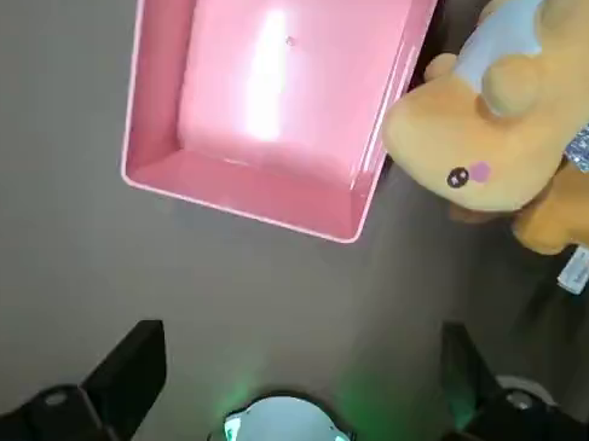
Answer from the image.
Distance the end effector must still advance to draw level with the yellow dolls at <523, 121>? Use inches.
7.9 in
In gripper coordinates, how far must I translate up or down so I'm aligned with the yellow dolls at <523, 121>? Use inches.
Up by 2.6 in
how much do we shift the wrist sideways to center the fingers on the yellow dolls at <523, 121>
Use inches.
Right by 5.8 in
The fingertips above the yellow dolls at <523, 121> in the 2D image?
No
